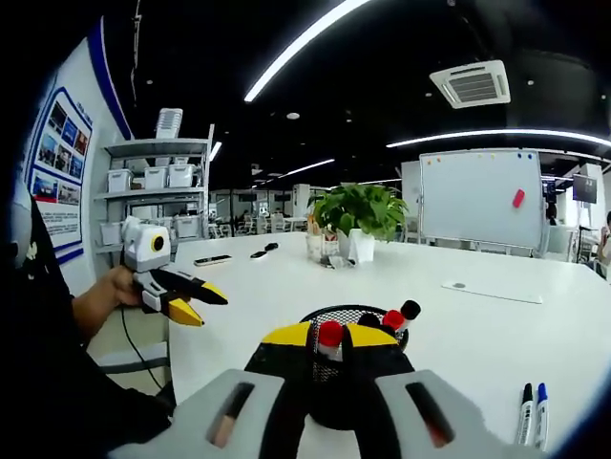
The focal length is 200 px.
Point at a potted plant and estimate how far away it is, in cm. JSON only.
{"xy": [364, 214], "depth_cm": 65.4}
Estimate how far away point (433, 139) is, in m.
3.335
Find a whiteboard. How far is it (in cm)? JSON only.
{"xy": [470, 185], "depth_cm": 99.6}
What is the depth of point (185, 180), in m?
1.751
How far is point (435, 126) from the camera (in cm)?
294.0
